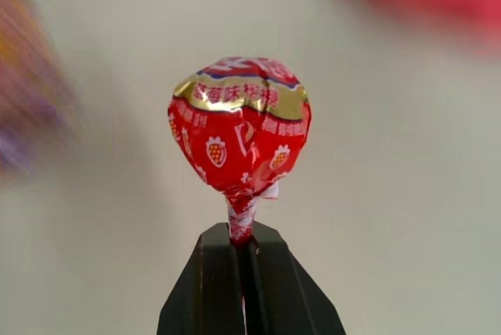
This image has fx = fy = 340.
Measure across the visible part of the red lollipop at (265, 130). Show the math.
Real size: about 3.0 cm
Edge pixels: (194, 171), (310, 105)
Size in pixels = sqrt((310 - 194)^2 + (171 - 105)^2) = 133 px
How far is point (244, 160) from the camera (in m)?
0.07
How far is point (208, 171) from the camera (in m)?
0.07
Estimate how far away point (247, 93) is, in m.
0.07
